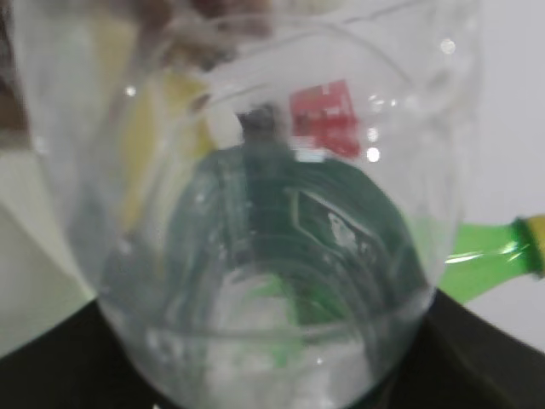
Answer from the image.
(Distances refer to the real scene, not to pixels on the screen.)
d(the point at column 513, row 64, the point at column 517, row 110): 3.2 centimetres
the point at column 513, row 64 compared to the point at column 480, row 355, nearer: the point at column 480, row 355
farther item, the point at column 86, row 358 vs the point at column 530, row 119: the point at column 530, row 119
distance between the point at column 86, row 358 and the point at column 73, row 347: 0.5 centimetres
direct distance the point at column 430, row 393–the point at column 530, row 119: 28.5 centimetres
